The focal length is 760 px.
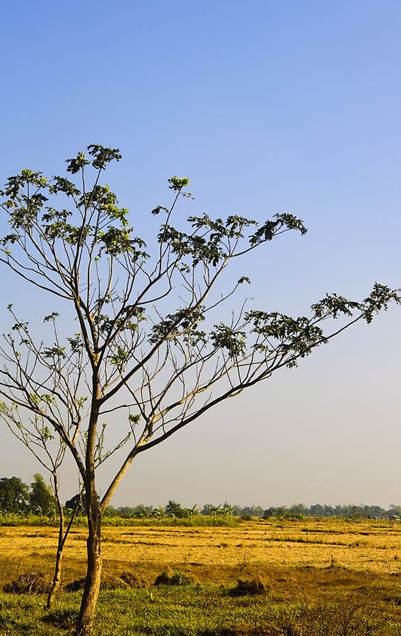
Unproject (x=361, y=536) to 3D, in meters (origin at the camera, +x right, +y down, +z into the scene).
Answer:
(12.92, 17.57, 62.45)

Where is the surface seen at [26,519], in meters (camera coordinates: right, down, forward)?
(-17.44, 20.08, 75.99)

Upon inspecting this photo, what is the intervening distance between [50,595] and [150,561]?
18502 mm

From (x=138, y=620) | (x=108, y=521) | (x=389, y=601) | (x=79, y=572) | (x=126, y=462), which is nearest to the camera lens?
(x=126, y=462)

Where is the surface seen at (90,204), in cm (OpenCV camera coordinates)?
(-199, -205, 1361)

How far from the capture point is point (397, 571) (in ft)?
104

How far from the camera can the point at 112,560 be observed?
1426 inches

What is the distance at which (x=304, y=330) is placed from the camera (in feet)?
46.3

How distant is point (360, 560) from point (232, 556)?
6.41m

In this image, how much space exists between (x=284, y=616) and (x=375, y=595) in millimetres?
6695

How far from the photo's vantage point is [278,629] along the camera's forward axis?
1383cm

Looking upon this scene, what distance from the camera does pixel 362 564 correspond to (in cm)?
3571

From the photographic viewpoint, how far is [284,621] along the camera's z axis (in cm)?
1547

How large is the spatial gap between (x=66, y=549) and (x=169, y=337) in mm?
30751

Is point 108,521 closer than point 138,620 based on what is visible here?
No

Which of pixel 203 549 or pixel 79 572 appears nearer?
pixel 79 572

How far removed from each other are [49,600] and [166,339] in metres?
8.19

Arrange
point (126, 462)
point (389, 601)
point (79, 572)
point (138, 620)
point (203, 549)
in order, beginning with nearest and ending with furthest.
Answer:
point (126, 462), point (138, 620), point (389, 601), point (79, 572), point (203, 549)

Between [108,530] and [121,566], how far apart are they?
32.7m

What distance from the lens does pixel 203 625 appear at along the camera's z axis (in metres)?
15.8

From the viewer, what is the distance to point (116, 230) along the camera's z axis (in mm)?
13445

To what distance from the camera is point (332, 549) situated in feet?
151

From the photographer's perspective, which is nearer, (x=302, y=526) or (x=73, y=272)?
(x=73, y=272)
